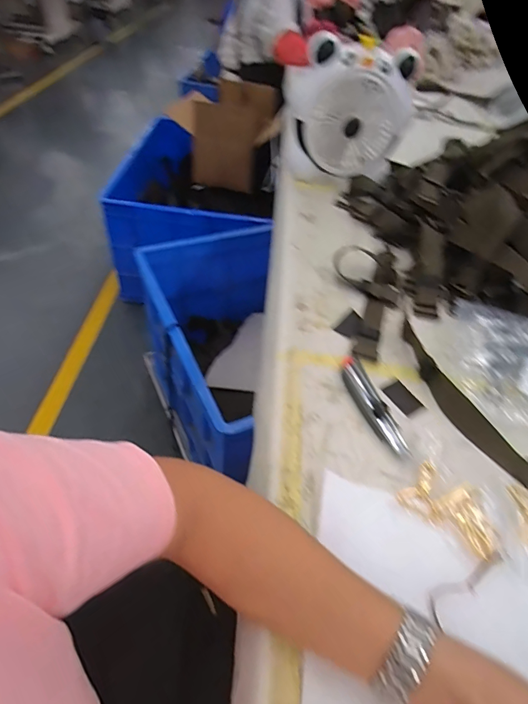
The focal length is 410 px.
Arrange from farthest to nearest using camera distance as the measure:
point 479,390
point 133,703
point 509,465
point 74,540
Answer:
point 479,390 > point 509,465 > point 133,703 > point 74,540

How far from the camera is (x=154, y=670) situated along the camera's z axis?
0.415m

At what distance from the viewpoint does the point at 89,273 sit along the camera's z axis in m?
2.090

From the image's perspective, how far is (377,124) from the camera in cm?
89.5

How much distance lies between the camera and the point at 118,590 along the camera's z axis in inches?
17.13

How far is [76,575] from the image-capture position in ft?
0.733

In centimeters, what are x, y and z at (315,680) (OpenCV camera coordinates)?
(4.2, 26.3, 32.5)

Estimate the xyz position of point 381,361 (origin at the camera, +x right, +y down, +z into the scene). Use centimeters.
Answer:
(17.0, 1.3, 58.6)

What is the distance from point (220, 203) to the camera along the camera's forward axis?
182.4 centimetres

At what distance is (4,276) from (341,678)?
2155 millimetres

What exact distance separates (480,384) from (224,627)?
435 millimetres

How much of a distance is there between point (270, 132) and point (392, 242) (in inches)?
39.26

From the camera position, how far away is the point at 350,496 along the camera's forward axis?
436 millimetres

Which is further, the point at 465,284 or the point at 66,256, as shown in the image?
the point at 66,256

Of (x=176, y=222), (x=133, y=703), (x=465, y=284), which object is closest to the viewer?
(x=133, y=703)

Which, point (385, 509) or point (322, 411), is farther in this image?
point (322, 411)

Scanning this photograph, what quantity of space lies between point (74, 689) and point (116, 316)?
1593 millimetres

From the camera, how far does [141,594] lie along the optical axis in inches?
17.28

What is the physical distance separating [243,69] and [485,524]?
2.159 m

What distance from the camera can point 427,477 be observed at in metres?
0.461

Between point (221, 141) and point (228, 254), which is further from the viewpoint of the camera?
point (221, 141)

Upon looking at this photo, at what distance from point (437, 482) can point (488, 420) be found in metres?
0.128

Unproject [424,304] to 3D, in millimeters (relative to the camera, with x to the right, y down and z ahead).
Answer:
(268, -79, 677)
